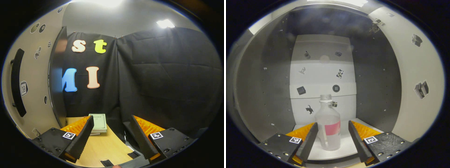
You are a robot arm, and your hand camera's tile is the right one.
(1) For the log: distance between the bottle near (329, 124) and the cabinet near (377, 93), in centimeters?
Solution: 24.1 centimeters
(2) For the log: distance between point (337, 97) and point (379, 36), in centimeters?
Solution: 41.0 centimeters
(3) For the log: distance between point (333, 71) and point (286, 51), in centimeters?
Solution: 28.3 centimeters
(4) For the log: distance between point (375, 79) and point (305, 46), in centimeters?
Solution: 46.0 centimeters
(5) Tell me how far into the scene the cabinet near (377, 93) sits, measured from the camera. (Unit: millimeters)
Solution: 281 millimeters
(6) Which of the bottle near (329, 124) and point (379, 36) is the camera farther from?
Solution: point (379, 36)
